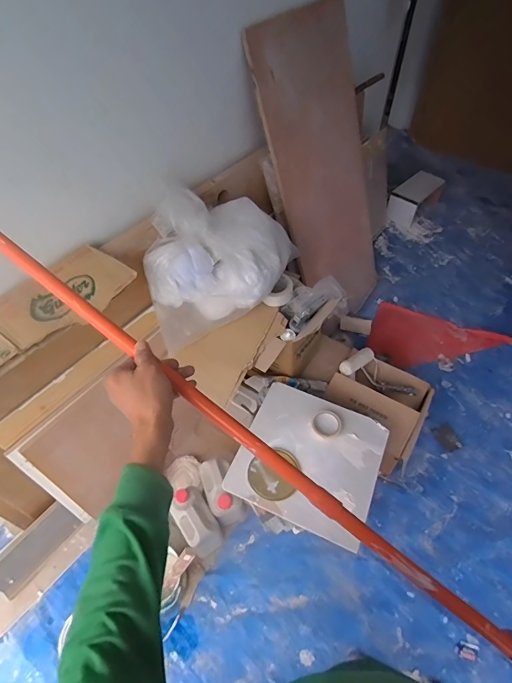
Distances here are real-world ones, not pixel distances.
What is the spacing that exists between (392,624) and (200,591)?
62.4cm

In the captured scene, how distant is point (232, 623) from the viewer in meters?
1.276

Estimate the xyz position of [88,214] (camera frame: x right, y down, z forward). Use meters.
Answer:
(-0.485, -0.366, 1.149)

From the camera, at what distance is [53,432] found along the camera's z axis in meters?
1.213

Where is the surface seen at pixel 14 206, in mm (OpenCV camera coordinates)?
(-636, -355, 1048)

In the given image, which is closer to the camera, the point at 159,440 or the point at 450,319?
the point at 159,440

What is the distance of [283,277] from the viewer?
1388 millimetres

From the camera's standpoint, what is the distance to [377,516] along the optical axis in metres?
1.464

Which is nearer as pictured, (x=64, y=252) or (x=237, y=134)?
(x=64, y=252)

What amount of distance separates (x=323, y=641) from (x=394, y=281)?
1775 mm

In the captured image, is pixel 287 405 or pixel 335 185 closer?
pixel 287 405

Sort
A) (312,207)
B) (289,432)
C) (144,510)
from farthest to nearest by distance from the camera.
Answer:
1. (312,207)
2. (289,432)
3. (144,510)

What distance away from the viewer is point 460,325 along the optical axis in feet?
6.861

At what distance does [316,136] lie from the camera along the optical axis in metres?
1.634

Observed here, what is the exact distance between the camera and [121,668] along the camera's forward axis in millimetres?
305

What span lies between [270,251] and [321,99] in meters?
0.764

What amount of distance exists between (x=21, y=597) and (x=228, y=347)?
3.571 ft

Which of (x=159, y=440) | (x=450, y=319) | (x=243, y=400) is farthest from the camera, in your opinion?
(x=450, y=319)

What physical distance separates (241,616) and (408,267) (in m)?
1.971

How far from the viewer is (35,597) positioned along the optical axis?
1.343m

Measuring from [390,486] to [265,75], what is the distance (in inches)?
60.98

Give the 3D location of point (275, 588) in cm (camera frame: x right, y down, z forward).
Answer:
(6.4, 83.4, 134.4)

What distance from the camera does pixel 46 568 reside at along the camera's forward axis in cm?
138.2
